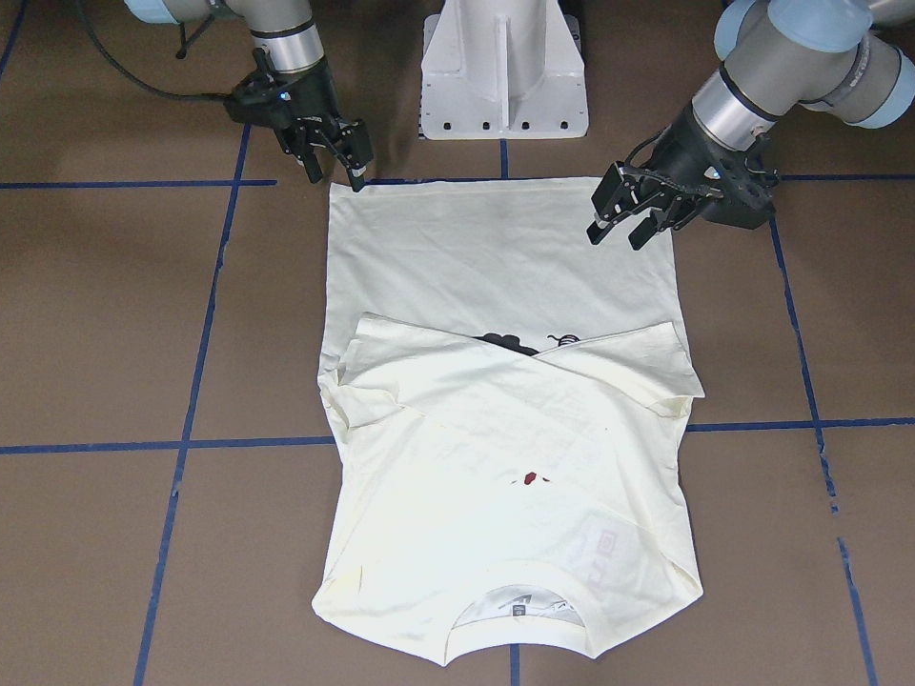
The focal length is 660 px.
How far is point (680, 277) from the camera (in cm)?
94.4
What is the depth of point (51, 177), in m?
0.965
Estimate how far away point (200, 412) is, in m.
0.830
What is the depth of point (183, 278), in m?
0.909
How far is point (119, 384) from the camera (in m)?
0.839
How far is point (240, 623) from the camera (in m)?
0.729
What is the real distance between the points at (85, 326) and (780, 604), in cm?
94.6
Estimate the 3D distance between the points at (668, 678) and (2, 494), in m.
0.803
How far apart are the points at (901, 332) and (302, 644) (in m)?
0.861
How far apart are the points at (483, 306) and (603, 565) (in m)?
0.374
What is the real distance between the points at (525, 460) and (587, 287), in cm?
26.4
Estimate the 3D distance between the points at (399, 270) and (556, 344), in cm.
24.6
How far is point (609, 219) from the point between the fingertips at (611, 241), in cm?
6.0
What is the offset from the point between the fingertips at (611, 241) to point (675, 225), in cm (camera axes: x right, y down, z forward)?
7.2, -1.7, -1.2
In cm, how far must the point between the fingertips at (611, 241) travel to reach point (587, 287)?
16.6
